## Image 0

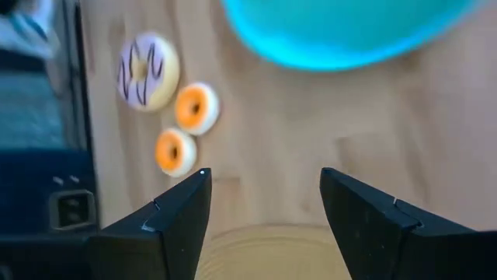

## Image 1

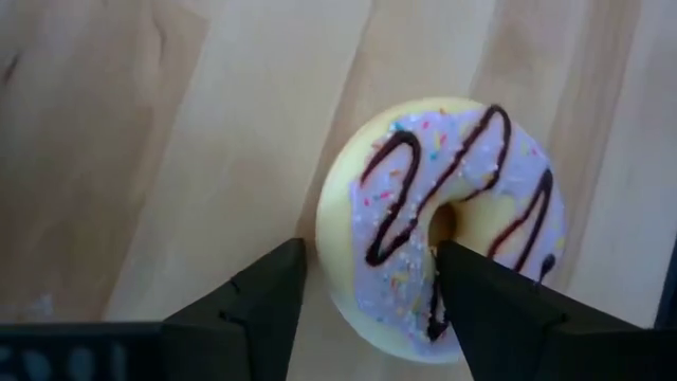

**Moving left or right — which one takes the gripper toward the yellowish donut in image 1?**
Right.

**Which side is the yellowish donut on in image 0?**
Left.

